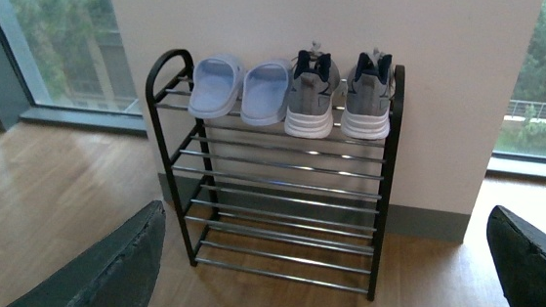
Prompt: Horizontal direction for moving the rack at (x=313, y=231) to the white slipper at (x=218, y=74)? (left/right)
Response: Left

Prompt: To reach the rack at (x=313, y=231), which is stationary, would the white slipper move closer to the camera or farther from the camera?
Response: Farther

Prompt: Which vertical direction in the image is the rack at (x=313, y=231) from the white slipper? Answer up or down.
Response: Down

